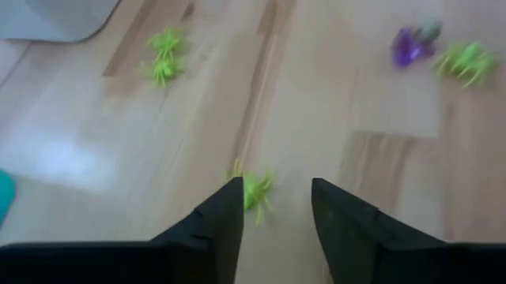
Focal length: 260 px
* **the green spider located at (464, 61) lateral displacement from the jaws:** right: 10.3cm
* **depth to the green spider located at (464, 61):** 13.7cm
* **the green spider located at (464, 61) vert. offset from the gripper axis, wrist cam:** up: 5.1cm
